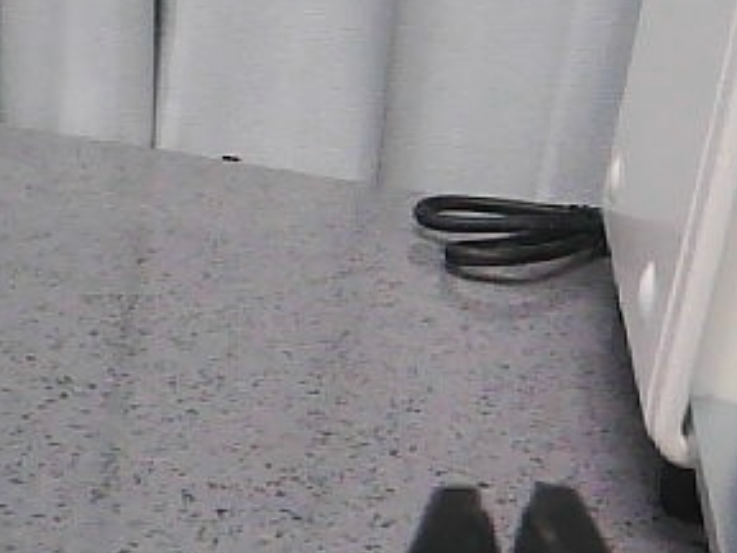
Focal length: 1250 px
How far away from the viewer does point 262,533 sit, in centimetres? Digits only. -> 31.3
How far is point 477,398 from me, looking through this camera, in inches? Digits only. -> 15.5
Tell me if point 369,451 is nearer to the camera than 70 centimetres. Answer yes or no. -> yes
